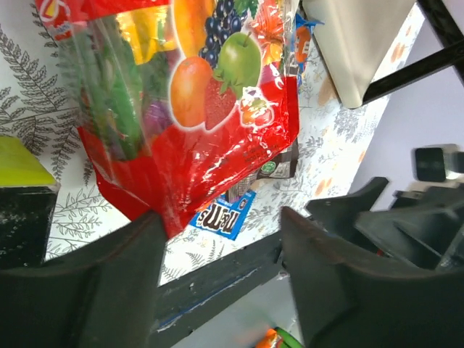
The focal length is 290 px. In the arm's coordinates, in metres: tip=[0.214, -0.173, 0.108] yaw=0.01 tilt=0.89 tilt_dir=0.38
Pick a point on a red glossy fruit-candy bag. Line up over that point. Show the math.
Red glossy fruit-candy bag: pixel (185, 117)
Going straight down, the gripper lands at: (127, 155)
Offset right in the image: about -0.007 m (measured in the arm's xy plane; from this camera angle, the point appears right of the landing spot)
Offset up in the image: about 0.049 m
Image right, in the arm's axes = (cos(yaw), sin(yaw)) = (cos(0.01), sin(0.01)) = (1.000, 0.010)
Image up, in the arm's axes = (-sin(yaw), cos(yaw)) = (-0.010, 1.000)
Move = offset right * image right + offset up * image up = -0.007 * (1.000, 0.010) + 0.049 * (-0.010, 1.000) = (-0.007, 0.049) m
Target = tip + move = (0.214, -0.173) + (-0.007, 0.049) = (0.207, -0.124) m
Distance to move = sqrt((-0.007)^2 + 0.049^2) = 0.049 m
Lined up before moving (within 0.02 m)? 0.049 >= 0.02, so no
